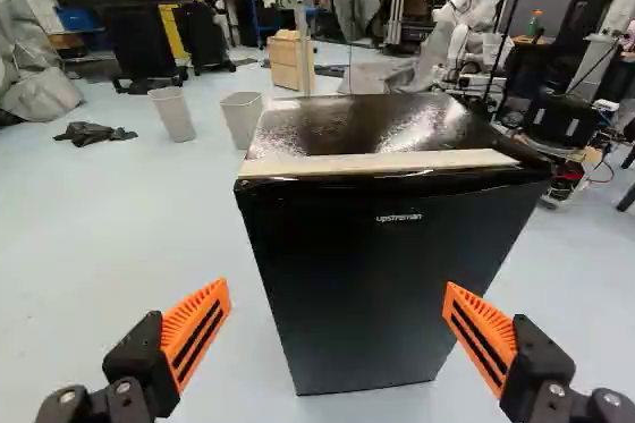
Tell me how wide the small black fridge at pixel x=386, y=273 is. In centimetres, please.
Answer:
46.0 cm wide.
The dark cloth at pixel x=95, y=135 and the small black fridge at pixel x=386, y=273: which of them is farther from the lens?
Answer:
The dark cloth is further away.
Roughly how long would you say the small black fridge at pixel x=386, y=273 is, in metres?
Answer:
Roughly 0.866 m.
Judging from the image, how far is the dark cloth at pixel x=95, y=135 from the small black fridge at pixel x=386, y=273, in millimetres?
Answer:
Just about 3127 mm.
